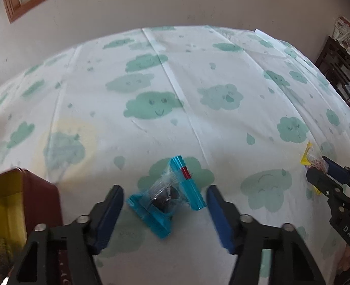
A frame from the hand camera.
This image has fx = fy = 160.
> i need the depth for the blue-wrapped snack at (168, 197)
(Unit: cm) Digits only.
10
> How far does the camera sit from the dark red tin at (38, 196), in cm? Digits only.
9
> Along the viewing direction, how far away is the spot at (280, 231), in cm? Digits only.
6
